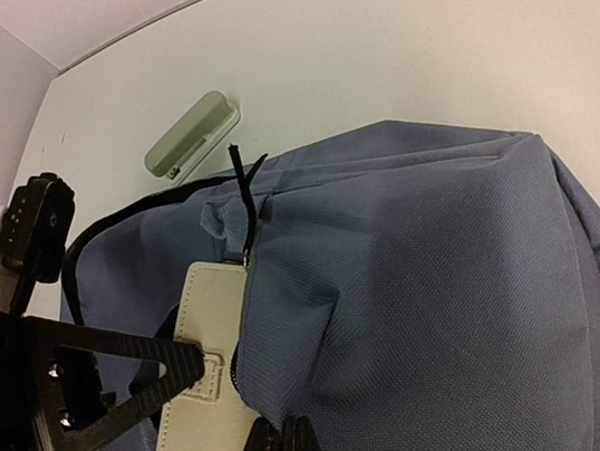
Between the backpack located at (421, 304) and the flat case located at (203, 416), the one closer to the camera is the flat case.
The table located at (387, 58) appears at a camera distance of 34.1 centimetres.
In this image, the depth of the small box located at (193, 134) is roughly 36.0 centimetres.
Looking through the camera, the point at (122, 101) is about 49.6 centimetres away.
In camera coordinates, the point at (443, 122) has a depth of 29.7 centimetres.
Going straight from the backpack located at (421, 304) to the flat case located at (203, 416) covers 12.5 centimetres.
